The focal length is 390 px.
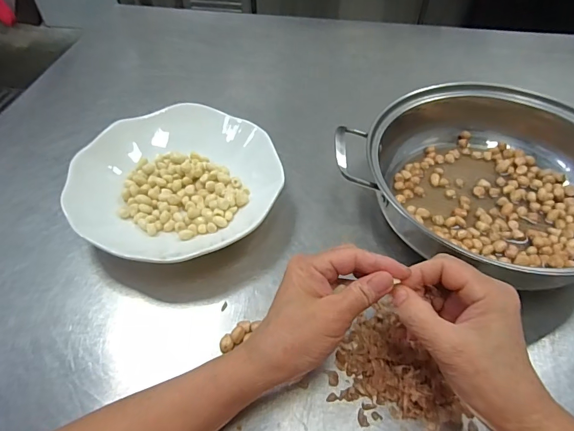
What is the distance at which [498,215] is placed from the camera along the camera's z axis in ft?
1.42

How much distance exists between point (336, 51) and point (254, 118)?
21.4 centimetres

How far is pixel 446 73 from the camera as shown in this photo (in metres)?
0.61

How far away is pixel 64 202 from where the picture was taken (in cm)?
39.5

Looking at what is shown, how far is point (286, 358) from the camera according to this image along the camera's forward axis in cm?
26.2

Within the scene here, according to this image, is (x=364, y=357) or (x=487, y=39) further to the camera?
(x=487, y=39)

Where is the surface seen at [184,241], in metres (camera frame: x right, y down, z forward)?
(-0.106, 0.027, 0.407)

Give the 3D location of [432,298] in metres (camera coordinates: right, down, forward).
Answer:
(0.112, 0.064, 0.301)

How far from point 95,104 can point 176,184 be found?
230 mm

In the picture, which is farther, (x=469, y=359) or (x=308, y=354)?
(x=308, y=354)

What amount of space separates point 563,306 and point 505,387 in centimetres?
18.8

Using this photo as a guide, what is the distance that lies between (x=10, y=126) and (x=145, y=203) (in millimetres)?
288

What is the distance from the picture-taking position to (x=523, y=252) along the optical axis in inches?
15.56

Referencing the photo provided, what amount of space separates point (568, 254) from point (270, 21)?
613 mm

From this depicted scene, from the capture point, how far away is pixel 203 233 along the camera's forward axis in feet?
1.34

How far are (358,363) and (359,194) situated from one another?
202 mm

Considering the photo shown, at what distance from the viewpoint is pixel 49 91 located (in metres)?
0.59

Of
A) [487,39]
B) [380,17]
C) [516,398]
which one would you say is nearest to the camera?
[516,398]

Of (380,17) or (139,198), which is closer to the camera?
(139,198)

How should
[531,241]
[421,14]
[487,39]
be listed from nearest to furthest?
1. [531,241]
2. [487,39]
3. [421,14]

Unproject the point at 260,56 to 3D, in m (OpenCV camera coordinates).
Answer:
(-0.044, -0.268, 0.660)

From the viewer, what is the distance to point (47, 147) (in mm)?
531

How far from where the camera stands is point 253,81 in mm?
617
